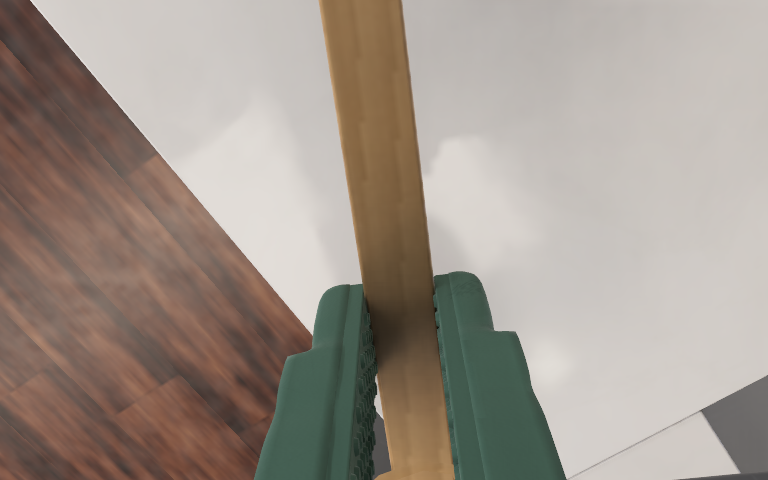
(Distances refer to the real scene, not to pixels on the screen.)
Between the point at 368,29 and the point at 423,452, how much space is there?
0.10m

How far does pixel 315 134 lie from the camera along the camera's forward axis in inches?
9.15

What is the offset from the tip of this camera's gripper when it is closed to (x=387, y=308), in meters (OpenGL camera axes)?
(-0.004, 0.003, 0.009)

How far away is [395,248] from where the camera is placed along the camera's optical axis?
148 millimetres

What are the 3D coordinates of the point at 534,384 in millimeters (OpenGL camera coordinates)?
(58, -56, -268)

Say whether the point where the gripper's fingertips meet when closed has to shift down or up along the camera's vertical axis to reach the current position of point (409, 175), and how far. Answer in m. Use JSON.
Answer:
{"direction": "up", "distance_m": 0.031}

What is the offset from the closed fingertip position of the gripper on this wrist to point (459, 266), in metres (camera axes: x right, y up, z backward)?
(0.022, 0.008, -0.087)

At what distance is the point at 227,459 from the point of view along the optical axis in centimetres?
141.6

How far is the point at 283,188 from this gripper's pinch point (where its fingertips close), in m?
0.09

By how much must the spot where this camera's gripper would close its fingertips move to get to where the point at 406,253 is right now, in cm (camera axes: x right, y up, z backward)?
(0.0, 1.5, 1.4)

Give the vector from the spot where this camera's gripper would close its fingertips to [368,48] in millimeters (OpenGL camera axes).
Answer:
(-8, 54, 30)

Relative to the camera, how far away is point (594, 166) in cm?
23.5

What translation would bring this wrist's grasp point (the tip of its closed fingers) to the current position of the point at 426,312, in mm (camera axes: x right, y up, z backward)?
(5, 2, 9)

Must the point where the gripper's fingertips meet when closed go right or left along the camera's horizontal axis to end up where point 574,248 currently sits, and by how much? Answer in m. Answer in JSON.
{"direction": "right", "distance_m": 0.063}

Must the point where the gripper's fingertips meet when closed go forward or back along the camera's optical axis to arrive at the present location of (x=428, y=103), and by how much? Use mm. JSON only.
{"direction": "forward", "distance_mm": 65}

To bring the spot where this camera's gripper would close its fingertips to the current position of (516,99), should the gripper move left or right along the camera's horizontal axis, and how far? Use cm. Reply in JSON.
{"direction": "right", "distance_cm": 3.9}

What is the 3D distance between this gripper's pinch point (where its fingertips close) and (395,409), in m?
0.02

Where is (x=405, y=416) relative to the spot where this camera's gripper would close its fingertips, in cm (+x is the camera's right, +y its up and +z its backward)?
(0.0, -2.4, -0.1)
